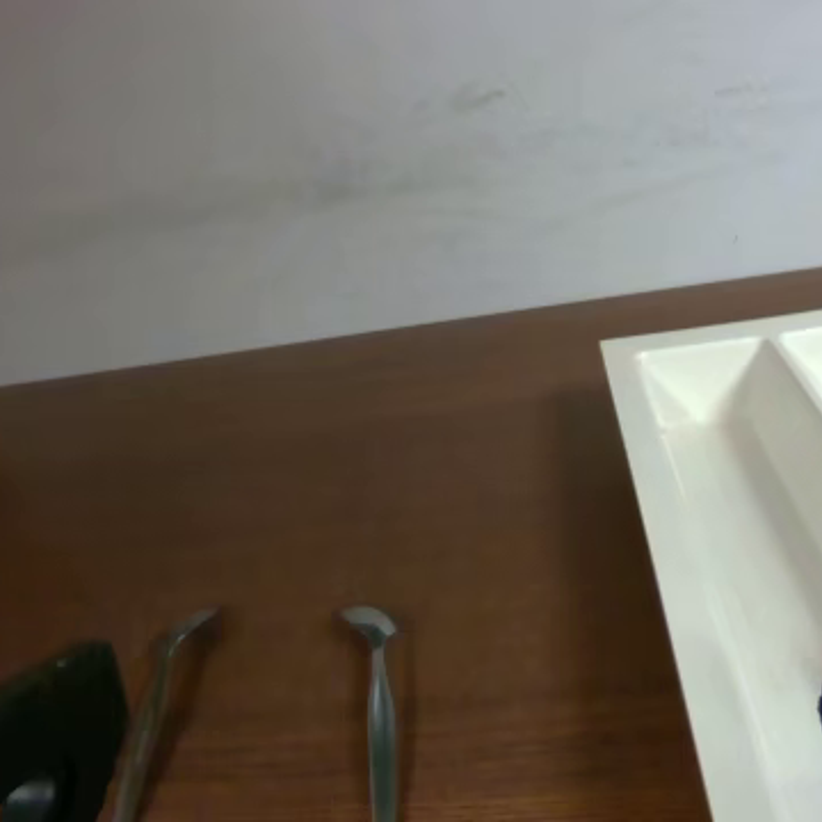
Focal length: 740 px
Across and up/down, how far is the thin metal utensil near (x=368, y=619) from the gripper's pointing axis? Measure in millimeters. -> You'd move 50 millimeters to the left and 158 millimeters down.
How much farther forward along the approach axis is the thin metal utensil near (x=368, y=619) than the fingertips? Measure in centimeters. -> 18.8 centimeters or so.
